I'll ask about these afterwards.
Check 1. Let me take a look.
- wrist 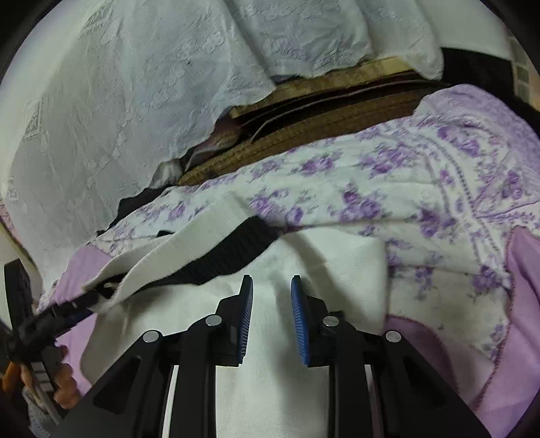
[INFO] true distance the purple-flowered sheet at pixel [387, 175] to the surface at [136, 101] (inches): 20
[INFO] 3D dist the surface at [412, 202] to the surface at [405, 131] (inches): 6
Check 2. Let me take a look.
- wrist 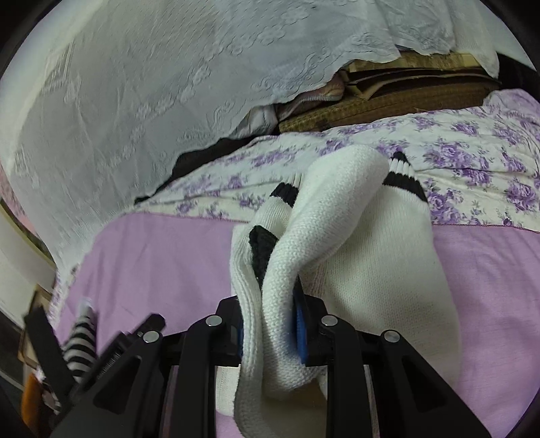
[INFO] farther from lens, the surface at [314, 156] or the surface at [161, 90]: surface at [161, 90]
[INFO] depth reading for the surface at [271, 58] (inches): 12
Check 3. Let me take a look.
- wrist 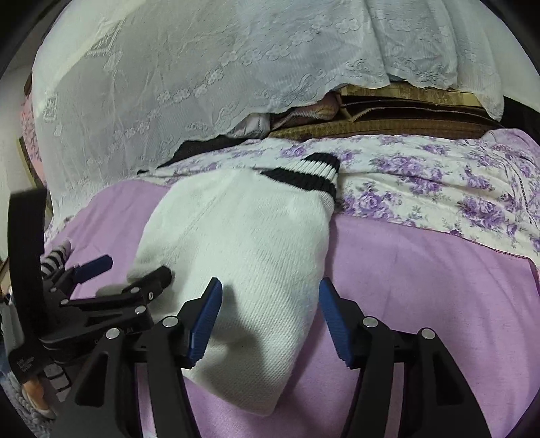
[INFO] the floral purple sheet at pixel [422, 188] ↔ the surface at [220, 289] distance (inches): 9
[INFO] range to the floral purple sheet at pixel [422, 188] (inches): 7
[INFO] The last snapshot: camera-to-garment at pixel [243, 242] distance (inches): 6
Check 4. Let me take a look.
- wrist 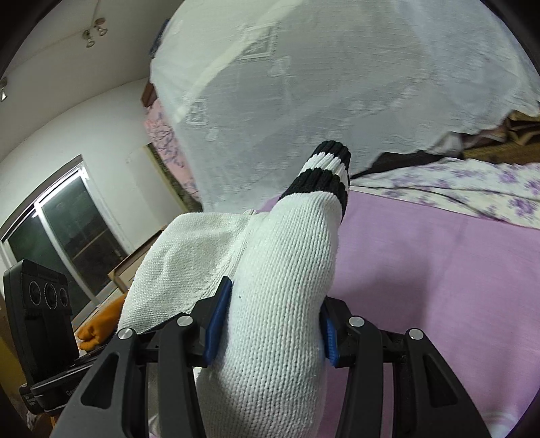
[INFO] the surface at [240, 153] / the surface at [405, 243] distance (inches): 29
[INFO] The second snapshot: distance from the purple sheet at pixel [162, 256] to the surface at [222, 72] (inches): 15
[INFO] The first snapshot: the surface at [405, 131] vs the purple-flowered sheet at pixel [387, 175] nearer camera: purple-flowered sheet at pixel [387, 175]
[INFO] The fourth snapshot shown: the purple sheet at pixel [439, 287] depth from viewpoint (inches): 8
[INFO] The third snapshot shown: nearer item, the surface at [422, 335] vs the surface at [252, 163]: surface at [422, 335]
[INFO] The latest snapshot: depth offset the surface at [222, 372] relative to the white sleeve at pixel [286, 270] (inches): -1
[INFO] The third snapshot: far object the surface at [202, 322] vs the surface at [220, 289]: surface at [220, 289]
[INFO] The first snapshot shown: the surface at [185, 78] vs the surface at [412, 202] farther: surface at [185, 78]
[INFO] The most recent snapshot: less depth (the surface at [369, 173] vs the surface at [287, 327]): surface at [287, 327]
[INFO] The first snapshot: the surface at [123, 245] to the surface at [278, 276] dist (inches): 16
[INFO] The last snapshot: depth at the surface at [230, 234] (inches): 7
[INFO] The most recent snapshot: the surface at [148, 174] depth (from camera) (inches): 59
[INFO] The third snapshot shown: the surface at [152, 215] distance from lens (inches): 8
